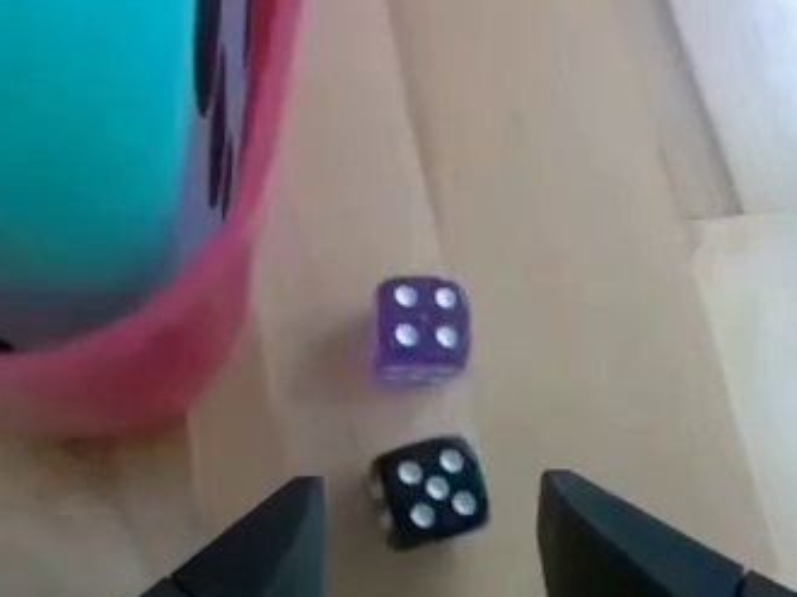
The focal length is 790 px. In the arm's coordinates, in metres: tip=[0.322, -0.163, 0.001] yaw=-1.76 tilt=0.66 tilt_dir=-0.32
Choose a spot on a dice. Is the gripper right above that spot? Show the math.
Dice: at (428, 474)
Where the gripper would land: (449, 521)
Offset right in the image ≈ -0.003 m
Offset up in the image ≈ 0.006 m
Image right, in the arm's axes = (cos(yaw), sin(yaw)) = (cos(-1.76), sin(-1.76)) = (-0.188, -0.982)
Image up, in the arm's axes = (-sin(yaw), cos(yaw)) = (0.982, -0.188)
Move = offset right * image right + offset up * image up = -0.003 * (-0.188, -0.982) + 0.006 * (0.982, -0.188) = (0.006, 0.002) m
Goal = tip + move = (0.322, -0.163) + (0.006, 0.002) = (0.328, -0.161) m
Distance to move = sqrt(0.006^2 + 0.002^2) = 0.006 m
Lined up (within 0.02 m)? 0.006 < 0.02, so yes
